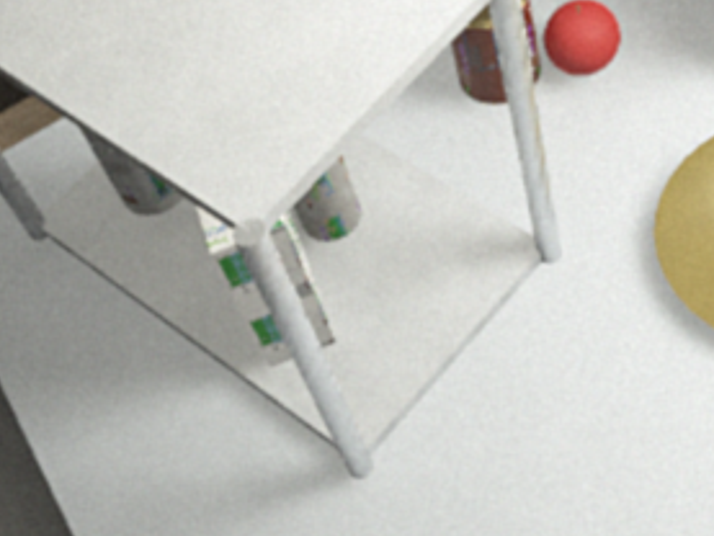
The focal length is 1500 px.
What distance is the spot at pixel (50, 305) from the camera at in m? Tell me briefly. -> Its depth is about 1.32 metres.
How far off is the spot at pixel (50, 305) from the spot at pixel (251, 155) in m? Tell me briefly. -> Close to 0.45 metres.
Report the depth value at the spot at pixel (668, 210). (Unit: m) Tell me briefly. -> I'd estimate 1.22 metres.
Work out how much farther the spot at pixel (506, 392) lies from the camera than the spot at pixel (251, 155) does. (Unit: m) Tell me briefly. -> Looks like 0.25 metres.
